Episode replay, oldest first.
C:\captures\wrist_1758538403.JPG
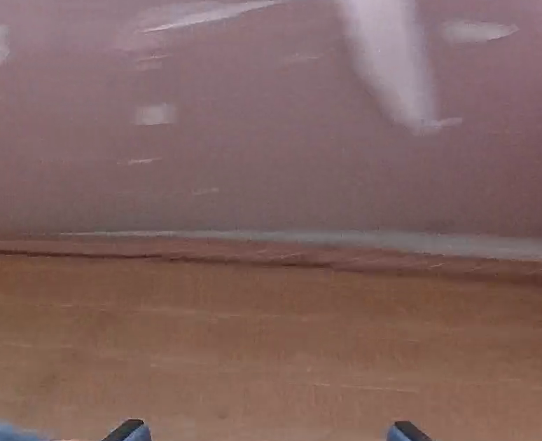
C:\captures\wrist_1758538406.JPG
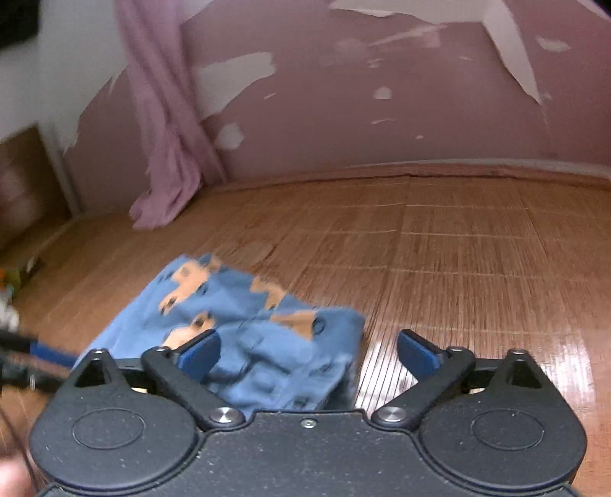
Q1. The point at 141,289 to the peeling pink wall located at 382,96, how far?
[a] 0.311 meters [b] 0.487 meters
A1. [b]

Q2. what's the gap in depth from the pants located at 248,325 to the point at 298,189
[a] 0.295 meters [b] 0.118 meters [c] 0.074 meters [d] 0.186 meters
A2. [a]

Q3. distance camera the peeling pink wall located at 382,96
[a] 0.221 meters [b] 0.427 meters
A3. [b]

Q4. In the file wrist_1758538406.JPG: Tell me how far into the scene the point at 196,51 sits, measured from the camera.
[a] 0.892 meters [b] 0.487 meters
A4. [b]

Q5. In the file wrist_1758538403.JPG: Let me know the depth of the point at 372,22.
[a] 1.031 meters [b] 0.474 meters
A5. [b]

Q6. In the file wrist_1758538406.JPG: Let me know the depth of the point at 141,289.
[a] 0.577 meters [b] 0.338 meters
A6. [b]

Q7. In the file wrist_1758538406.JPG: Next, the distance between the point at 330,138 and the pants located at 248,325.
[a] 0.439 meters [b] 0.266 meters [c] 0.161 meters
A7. [a]

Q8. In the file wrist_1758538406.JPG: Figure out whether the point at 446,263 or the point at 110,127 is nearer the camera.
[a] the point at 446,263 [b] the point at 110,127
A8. [a]

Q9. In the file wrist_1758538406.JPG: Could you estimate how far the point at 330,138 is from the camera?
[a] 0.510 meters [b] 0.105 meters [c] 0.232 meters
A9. [a]

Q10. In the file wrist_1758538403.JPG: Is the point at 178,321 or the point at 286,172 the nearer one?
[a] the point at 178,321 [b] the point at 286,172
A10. [a]

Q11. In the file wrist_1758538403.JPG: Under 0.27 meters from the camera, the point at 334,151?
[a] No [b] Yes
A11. [a]

